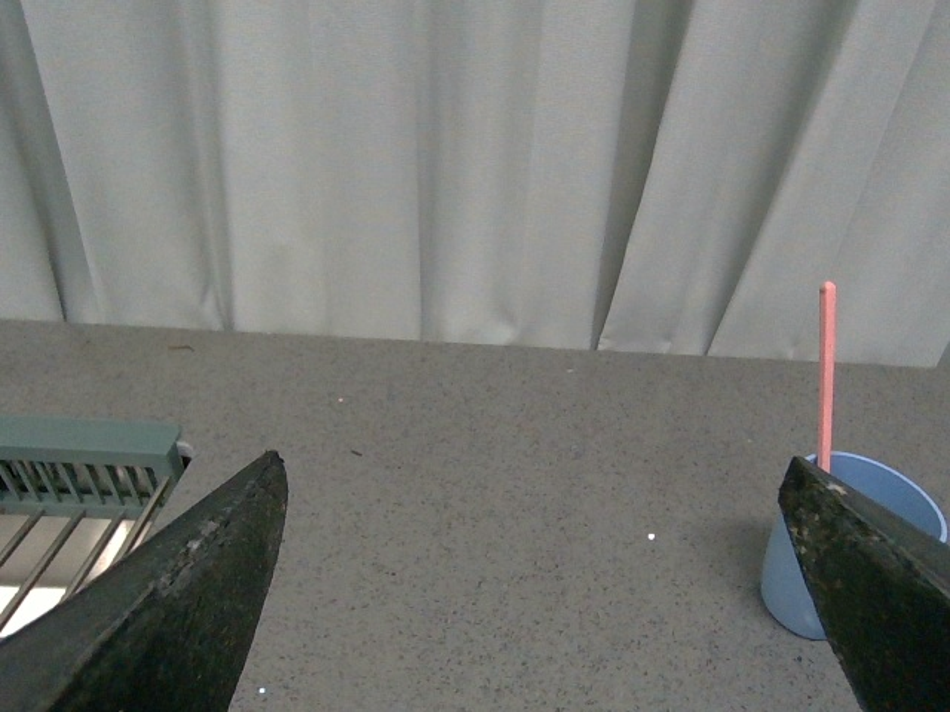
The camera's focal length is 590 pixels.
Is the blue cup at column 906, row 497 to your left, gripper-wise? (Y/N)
N
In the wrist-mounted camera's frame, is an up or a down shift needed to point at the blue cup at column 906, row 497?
down
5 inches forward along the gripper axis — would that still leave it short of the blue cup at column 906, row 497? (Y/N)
Y
